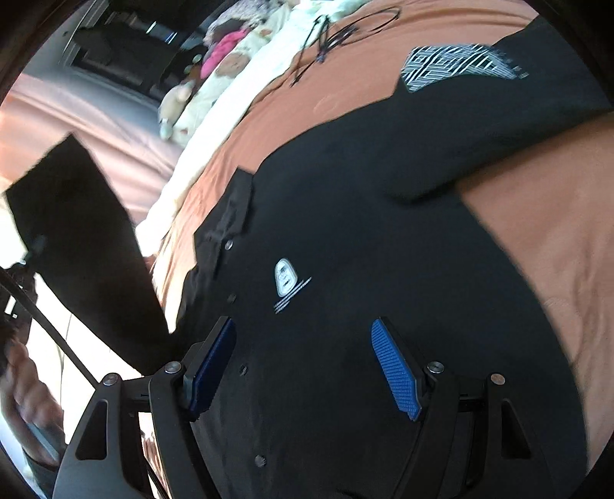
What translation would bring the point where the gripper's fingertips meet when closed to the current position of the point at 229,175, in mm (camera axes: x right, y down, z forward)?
(-141, -189, 273)

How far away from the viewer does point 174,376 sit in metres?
0.063

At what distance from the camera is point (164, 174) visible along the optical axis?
1220mm

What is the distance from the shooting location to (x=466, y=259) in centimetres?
10.2

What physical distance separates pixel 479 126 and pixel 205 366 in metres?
0.178

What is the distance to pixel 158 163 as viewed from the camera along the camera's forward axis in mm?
1170

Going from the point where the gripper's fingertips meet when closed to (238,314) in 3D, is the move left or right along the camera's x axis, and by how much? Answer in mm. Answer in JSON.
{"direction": "left", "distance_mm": 69}

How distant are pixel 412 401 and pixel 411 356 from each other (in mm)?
20

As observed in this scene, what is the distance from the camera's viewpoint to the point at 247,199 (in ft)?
0.965

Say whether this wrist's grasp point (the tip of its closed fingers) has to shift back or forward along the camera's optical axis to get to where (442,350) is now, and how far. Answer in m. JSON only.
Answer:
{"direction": "back", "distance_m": 0.034}

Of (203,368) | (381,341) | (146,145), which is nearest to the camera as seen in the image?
(203,368)

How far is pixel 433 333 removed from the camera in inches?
4.04

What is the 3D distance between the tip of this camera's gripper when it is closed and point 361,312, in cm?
3.3

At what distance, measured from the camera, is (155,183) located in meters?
1.188

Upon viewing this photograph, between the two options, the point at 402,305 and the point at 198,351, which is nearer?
the point at 198,351

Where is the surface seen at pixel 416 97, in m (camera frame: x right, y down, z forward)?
(0.083, -0.121, 0.135)

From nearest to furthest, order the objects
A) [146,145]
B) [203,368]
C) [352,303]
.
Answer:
[203,368]
[352,303]
[146,145]

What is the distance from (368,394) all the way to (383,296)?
0.184ft

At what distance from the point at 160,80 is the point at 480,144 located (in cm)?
189.6

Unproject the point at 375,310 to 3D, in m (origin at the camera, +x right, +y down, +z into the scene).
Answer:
(0.040, 0.029, 0.131)

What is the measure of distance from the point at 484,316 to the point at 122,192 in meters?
1.710

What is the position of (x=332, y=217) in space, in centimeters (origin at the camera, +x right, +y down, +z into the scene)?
(2.0, -3.2, 18.1)

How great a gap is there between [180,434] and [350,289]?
0.410ft

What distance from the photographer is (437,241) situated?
117 mm

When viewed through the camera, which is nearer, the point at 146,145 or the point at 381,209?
the point at 381,209

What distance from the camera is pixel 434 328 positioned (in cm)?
10.3

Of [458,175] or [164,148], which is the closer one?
[458,175]
